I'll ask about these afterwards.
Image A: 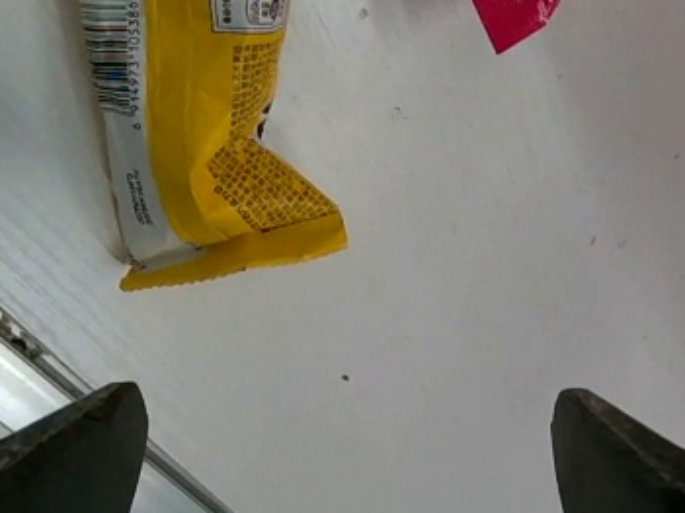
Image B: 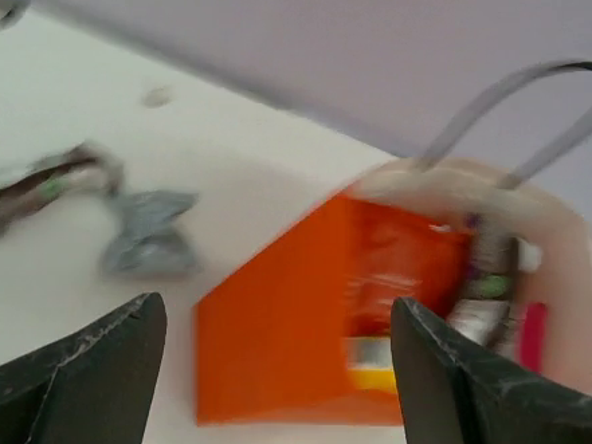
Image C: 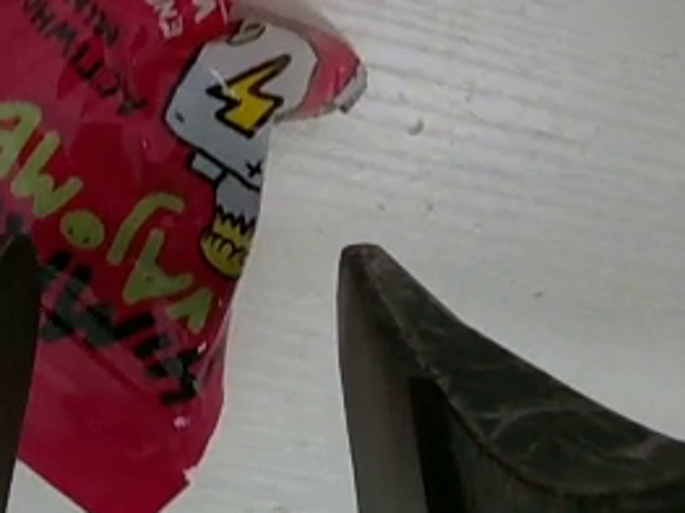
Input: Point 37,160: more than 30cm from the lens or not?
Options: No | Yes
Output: No
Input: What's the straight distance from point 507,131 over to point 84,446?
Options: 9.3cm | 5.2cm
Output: 9.3cm
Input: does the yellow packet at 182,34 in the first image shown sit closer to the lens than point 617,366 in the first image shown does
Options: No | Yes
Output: Yes
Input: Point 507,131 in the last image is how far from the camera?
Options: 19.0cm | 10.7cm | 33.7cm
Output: 19.0cm
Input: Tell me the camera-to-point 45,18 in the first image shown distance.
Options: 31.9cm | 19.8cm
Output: 19.8cm
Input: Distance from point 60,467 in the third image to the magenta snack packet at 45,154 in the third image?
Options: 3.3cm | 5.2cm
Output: 5.2cm
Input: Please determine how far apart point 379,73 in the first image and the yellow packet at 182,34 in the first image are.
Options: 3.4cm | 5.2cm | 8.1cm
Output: 8.1cm
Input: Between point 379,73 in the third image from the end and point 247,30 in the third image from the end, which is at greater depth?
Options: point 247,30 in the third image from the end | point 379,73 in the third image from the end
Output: point 379,73 in the third image from the end
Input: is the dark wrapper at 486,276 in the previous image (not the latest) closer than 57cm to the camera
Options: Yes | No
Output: Yes
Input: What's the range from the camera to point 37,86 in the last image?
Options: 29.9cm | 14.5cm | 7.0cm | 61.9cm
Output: 14.5cm
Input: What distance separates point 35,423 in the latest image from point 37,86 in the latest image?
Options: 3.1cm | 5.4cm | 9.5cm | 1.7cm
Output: 5.4cm
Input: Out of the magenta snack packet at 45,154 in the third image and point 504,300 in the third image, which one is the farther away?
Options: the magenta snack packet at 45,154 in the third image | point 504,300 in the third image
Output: point 504,300 in the third image
